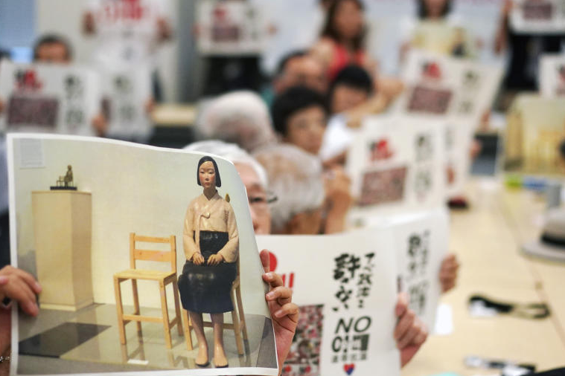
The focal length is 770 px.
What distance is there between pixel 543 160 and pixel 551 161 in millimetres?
36

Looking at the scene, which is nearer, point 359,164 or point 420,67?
point 359,164

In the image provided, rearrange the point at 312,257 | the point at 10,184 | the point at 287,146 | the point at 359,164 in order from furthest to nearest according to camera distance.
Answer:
the point at 359,164 > the point at 287,146 > the point at 312,257 > the point at 10,184

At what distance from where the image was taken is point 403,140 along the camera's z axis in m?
3.13

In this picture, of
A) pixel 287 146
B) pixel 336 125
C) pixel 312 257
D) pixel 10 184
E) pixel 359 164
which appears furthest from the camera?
pixel 336 125

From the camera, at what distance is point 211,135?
9.53ft

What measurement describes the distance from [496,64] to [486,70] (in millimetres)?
3274

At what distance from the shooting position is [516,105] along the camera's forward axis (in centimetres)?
365

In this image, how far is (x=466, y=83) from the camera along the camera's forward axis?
4183 millimetres

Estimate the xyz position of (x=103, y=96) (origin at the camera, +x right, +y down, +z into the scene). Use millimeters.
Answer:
(-1108, -565, 4758)

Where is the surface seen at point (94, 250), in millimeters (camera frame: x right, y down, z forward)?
(-246, 82, 1004)

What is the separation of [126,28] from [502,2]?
3.53 meters

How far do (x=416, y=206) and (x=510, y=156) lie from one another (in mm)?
927

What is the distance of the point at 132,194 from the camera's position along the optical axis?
39.3 inches

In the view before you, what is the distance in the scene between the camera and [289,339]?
3.72 ft

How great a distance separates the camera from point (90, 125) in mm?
3962

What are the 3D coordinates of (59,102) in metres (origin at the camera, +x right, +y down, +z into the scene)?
(-1.12, -0.43, 3.86)

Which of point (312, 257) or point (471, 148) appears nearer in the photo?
point (312, 257)

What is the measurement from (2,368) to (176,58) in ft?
22.6

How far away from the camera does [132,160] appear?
3.27 ft

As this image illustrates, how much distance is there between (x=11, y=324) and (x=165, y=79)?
22.9ft

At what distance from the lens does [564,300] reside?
2.42m

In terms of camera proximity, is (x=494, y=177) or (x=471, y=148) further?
(x=494, y=177)
